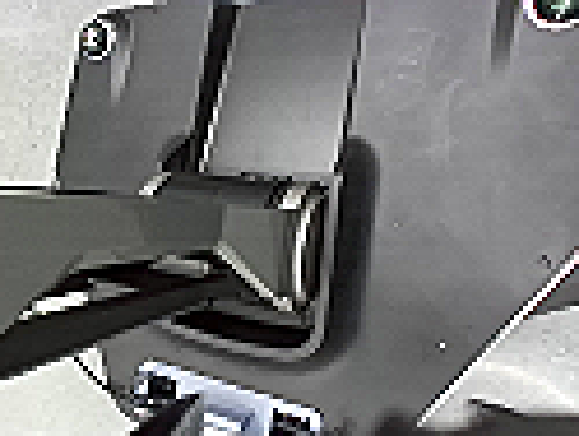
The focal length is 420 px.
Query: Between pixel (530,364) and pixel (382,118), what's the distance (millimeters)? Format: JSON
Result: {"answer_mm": 468}
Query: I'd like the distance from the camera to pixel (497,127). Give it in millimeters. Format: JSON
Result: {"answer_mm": 380}
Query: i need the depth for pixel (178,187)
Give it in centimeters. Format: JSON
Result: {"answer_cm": 39.0}
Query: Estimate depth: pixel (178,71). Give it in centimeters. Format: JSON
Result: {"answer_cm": 52.4}
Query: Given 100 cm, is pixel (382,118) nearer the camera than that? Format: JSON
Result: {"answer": true}
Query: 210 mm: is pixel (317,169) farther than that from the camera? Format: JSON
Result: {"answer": true}
